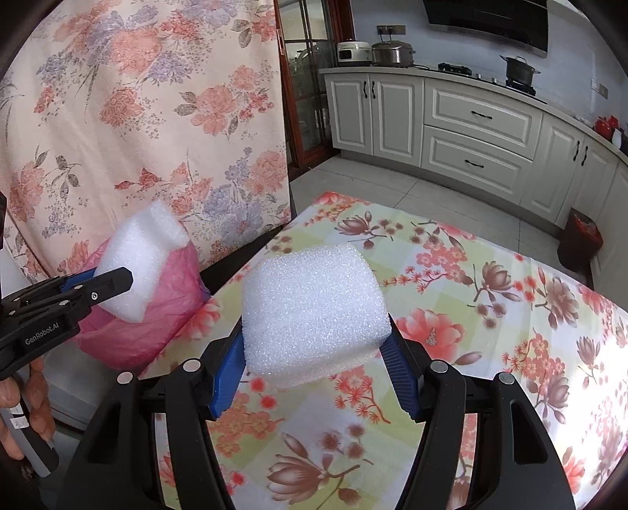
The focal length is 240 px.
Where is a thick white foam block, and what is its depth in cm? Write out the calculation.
Location: (312, 310)
Edges: (243, 330), (383, 299)
Apparent span = sqrt((383 - 243)**2 + (330 - 299)**2) = 143 px
Physical span ~ 6.1 cm
Depth = focal length * physical span / apparent span = 240 * 6.1 / 143 = 10.2 cm
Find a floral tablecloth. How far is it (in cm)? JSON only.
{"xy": [491, 298], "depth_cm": 23.5}
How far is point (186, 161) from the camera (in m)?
0.411
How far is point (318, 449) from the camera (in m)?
0.165
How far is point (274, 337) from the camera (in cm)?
9.1
